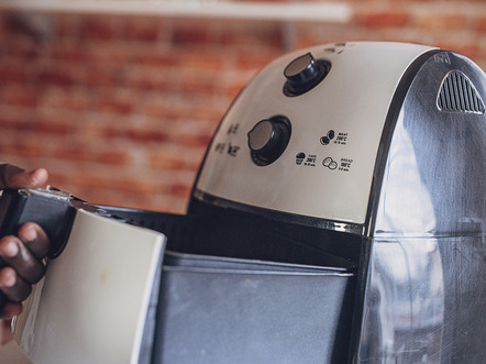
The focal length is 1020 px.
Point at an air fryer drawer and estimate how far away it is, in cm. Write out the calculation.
Pixel: (249, 322)
Endpoints: (156, 324), (348, 318)
Apparent size = sqrt((348 - 156)**2 + (324 - 318)**2) = 192 px
True size ~ 14.3 cm
Distance = focal length * true size / apparent size = 1020 * 14.3 / 192 = 76.0 cm
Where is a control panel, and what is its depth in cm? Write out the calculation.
Pixel: (308, 132)
Endpoints: (220, 198), (422, 46)
Apparent size = sqrt((422 - 220)**2 + (198 - 46)**2) = 253 px
True size ~ 21.1 cm
Distance = focal length * true size / apparent size = 1020 * 21.1 / 253 = 85.1 cm
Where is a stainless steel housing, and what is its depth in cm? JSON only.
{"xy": [430, 257], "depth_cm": 80.7}
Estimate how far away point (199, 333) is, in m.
0.744
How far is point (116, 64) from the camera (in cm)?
231.7
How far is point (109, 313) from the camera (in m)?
0.726
